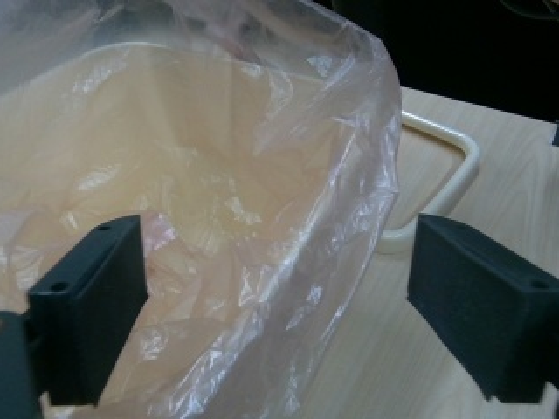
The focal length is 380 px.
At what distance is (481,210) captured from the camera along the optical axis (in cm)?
31.4

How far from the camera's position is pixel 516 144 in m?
0.38

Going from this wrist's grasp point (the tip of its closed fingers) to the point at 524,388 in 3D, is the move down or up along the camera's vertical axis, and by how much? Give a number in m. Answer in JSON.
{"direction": "down", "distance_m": 0.025}

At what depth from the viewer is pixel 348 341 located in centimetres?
23.6

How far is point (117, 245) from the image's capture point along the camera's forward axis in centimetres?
7.9

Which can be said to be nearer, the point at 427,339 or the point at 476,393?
the point at 476,393

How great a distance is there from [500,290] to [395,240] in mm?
216

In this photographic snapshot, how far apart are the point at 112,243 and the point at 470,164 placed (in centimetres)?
33.0

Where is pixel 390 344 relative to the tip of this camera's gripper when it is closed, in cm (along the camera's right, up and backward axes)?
(6.7, -7.5, -12.1)

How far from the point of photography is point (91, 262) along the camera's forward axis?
7.1 centimetres

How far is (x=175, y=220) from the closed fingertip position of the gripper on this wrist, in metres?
0.16

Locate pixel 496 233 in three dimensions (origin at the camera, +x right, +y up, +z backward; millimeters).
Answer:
(163, -18, -298)

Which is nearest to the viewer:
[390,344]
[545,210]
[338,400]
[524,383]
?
[524,383]

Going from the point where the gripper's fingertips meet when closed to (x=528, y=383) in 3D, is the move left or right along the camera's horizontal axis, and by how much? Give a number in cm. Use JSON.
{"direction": "right", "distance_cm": 4.5}

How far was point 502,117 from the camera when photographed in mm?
406

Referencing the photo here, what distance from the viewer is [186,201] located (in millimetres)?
250

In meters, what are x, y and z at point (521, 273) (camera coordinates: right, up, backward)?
(0.043, -0.012, -0.072)

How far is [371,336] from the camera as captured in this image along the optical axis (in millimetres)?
239

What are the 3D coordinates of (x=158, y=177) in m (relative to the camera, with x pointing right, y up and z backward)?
(-0.080, 0.021, -0.243)

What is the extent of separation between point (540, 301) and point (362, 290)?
0.656 feet

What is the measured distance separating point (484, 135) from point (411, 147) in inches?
3.00

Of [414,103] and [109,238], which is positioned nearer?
[109,238]

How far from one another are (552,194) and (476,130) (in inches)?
3.82

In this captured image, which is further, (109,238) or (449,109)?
(449,109)

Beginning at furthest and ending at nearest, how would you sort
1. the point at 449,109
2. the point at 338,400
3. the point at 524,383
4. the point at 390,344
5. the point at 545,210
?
the point at 449,109, the point at 545,210, the point at 390,344, the point at 338,400, the point at 524,383

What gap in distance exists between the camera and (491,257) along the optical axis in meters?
0.08
